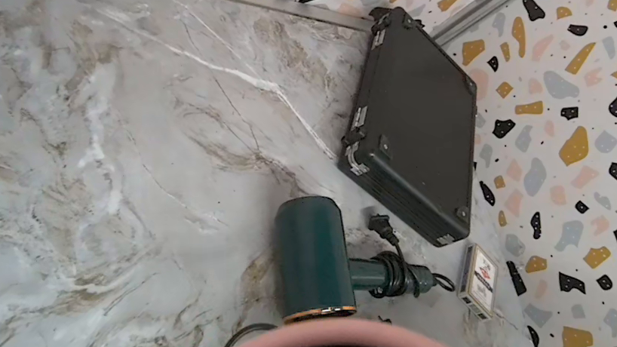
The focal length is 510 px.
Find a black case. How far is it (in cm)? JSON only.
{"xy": [415, 105], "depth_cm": 71.2}
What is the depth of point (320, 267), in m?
0.490
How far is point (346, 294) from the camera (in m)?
0.498
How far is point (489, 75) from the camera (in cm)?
91.8
